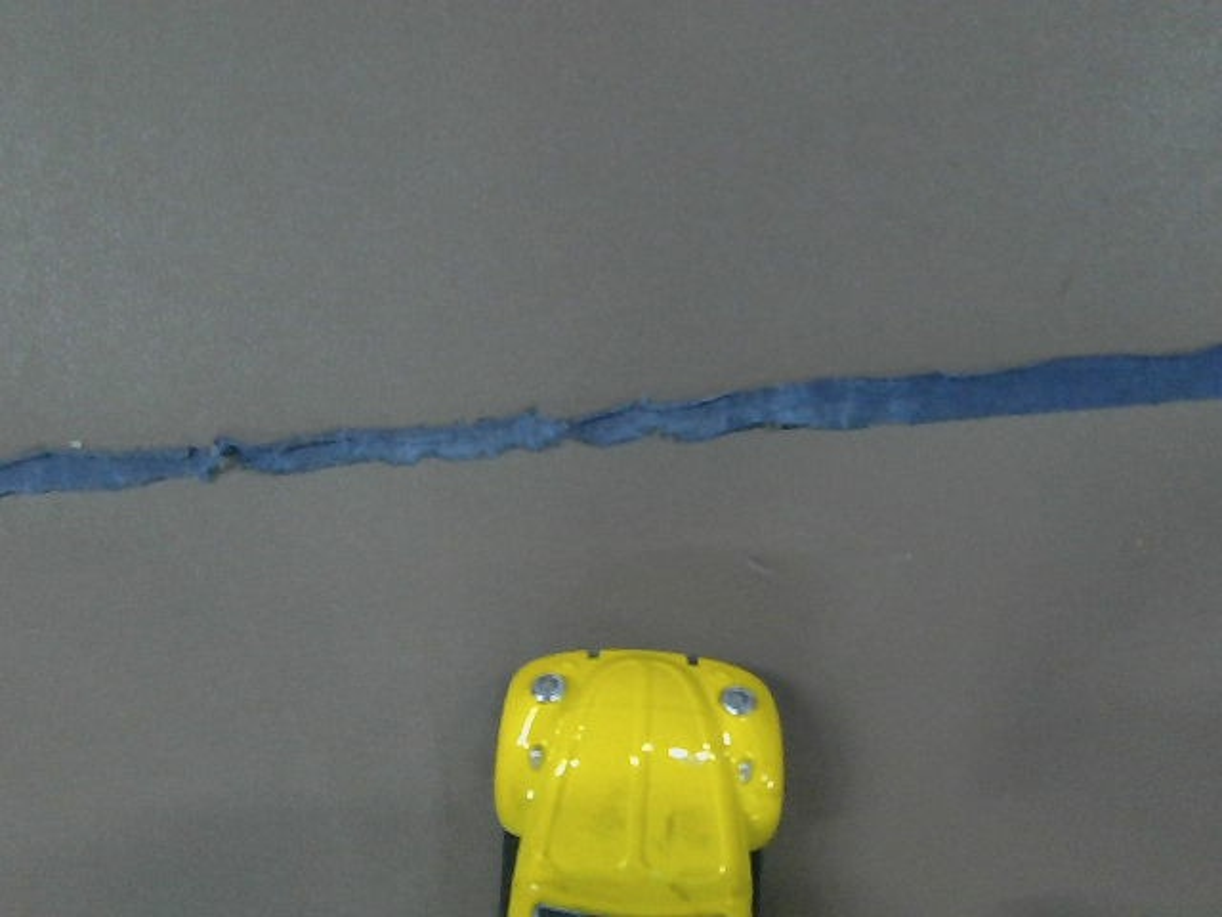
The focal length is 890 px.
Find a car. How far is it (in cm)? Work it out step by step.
Location: (638, 755)
Endpoints: (495, 783), (783, 783)
Apparent span = 783 - 495 = 288 px
Real span: about 4.6 cm
Depth = focal length * real span / apparent span = 890 * 4.6 / 288 = 14.2 cm
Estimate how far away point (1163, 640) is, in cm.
16.2
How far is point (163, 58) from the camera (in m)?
0.168
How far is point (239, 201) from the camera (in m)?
0.168
